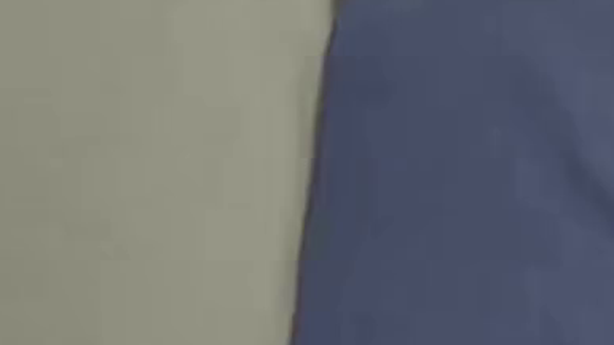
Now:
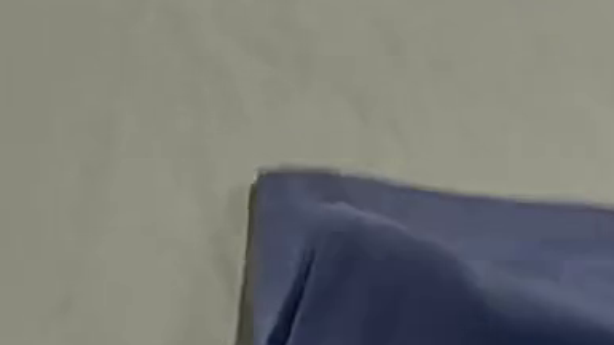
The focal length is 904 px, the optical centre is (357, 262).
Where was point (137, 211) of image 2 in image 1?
[216, 13]
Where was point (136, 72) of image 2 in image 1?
out of view
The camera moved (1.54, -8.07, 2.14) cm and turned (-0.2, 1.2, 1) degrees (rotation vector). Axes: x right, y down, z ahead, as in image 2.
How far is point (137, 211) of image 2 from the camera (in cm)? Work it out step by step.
In image 1: (216, 13)
Lens distortion: too large to triangulate
Estimated depth ~ 32.8 cm
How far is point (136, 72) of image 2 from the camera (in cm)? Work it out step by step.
In image 1: out of view, so can't triangulate
Estimated depth ~ 38.8 cm
